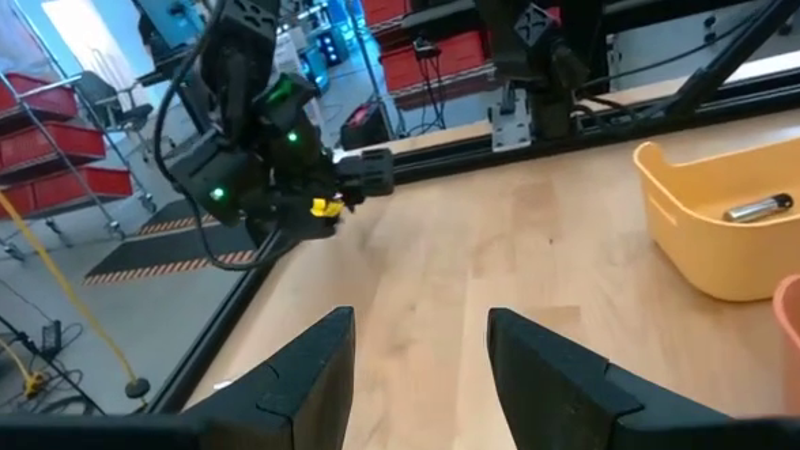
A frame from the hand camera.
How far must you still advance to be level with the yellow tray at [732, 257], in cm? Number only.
16.8
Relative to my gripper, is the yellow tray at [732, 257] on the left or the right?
right
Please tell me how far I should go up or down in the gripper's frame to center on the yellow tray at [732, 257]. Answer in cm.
down by 4.6
